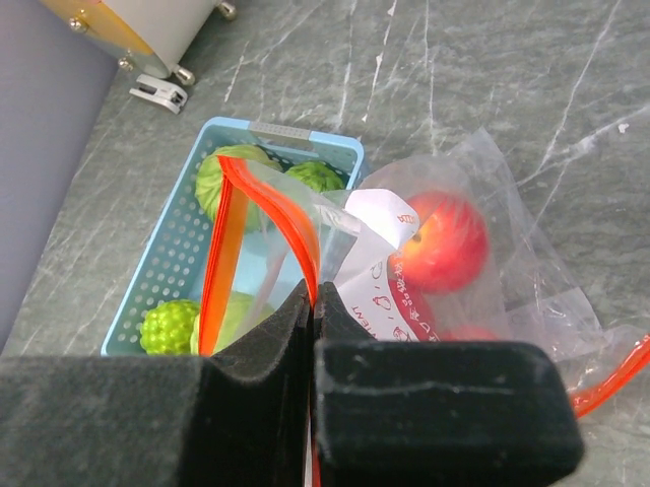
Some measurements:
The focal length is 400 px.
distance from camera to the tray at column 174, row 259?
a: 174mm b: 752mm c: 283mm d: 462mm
d
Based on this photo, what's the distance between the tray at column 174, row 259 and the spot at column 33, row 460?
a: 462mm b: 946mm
a
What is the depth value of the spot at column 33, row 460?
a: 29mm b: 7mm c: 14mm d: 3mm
a
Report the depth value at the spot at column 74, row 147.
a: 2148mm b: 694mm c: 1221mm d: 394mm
b
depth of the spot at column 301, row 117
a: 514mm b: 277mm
a
